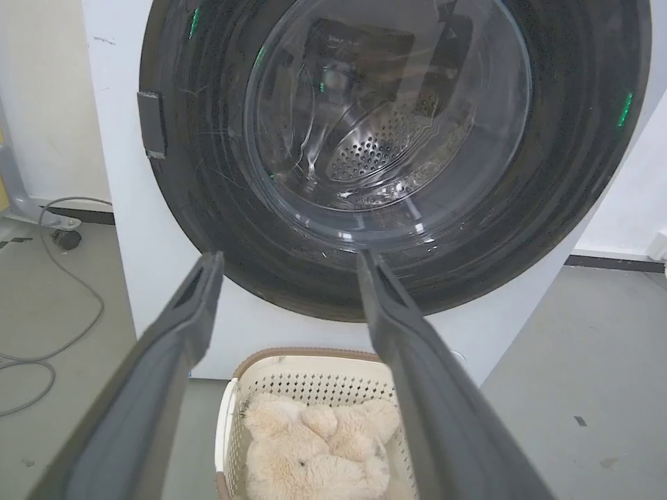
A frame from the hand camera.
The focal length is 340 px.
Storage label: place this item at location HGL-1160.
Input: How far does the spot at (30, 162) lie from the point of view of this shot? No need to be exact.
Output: Approximately 0.84 metres.
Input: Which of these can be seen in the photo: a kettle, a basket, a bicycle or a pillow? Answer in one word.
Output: Basket
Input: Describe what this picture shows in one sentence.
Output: Two gripper fingers reach toward a white front-loading washing machine, with a basket holding a fluffy cream-coloured item on the floor in front of it.
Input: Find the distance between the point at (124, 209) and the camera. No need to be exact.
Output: 0.39 metres, roughly.
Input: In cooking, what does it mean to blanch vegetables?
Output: Blanching means briefly boiling vegetables and then cooling them quickly in cold water.
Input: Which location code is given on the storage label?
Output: The location code is HGL-1160.
